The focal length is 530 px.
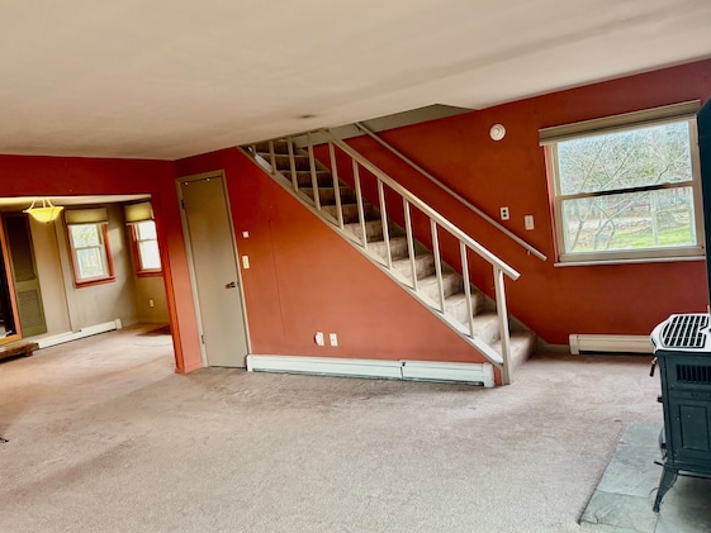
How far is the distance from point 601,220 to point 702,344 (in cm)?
234

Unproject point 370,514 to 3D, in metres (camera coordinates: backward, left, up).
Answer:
(-2.56, -0.07, -1.19)

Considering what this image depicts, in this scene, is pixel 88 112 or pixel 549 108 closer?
pixel 88 112

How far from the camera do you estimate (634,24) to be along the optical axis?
2656 millimetres

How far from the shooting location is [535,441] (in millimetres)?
3081

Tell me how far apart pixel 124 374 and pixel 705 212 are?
18.4 feet

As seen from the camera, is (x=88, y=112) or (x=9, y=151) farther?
(x=9, y=151)

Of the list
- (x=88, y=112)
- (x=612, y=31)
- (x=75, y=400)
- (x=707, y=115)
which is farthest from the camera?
(x=75, y=400)

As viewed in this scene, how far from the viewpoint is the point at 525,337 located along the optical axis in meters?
4.62

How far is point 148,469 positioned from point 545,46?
3.44 meters

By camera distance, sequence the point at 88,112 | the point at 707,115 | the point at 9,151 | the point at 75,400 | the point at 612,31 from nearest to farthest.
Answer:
the point at 707,115, the point at 612,31, the point at 88,112, the point at 9,151, the point at 75,400

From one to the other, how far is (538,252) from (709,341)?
2354mm

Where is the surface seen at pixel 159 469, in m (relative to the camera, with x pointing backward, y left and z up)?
(-3.36, 1.22, -1.26)

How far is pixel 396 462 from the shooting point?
304 cm

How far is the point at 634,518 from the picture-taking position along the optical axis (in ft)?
7.29

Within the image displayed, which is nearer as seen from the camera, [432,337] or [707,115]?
[707,115]

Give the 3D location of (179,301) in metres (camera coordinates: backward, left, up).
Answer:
(-5.65, 1.85, -0.37)

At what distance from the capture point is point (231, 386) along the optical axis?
4971mm

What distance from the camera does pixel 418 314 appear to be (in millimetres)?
4416

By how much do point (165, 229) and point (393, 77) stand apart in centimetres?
329

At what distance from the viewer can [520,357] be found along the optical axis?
14.3 ft

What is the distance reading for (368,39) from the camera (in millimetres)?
2461

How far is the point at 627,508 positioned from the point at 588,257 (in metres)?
2.55
